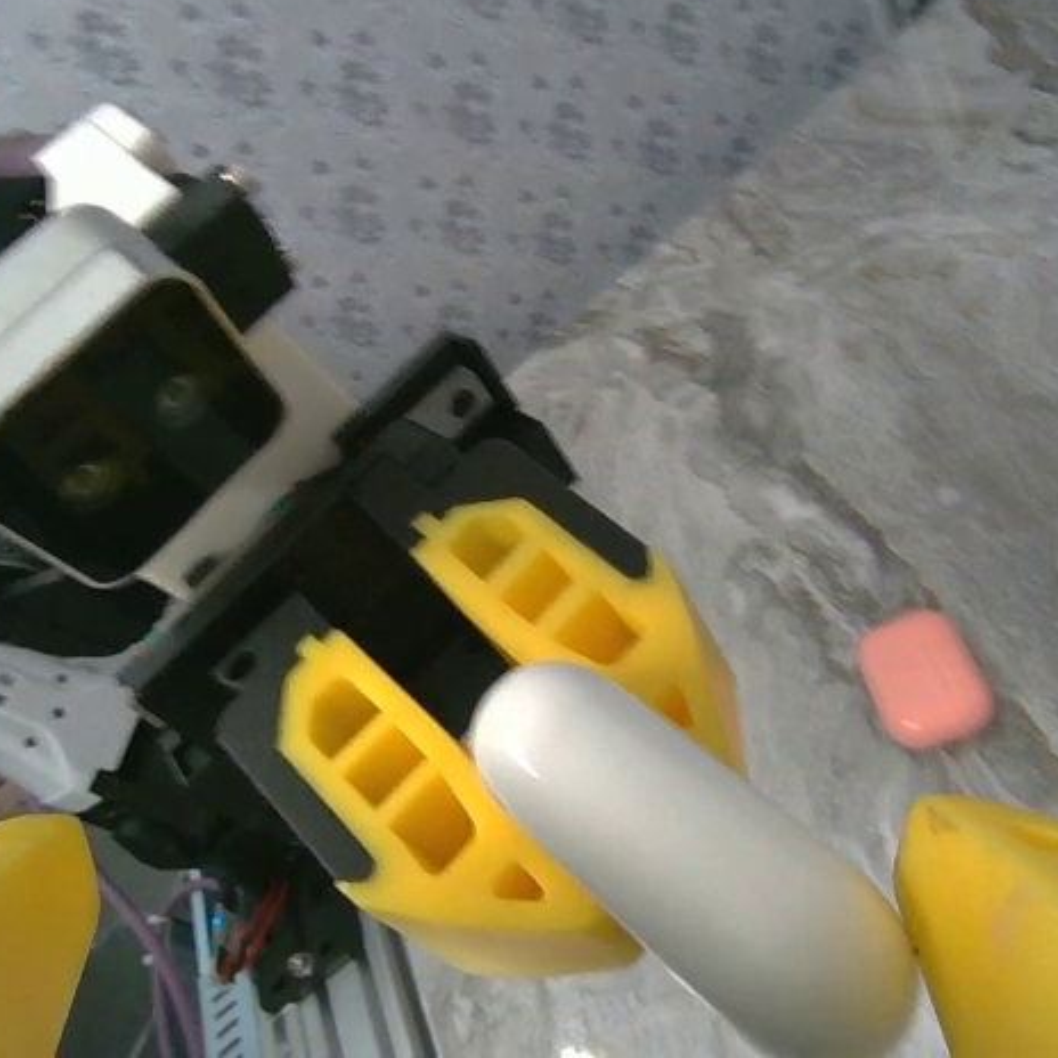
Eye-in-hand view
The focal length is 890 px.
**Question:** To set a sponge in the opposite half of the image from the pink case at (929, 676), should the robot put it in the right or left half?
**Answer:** left

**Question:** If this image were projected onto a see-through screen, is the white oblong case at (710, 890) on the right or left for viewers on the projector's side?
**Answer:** right

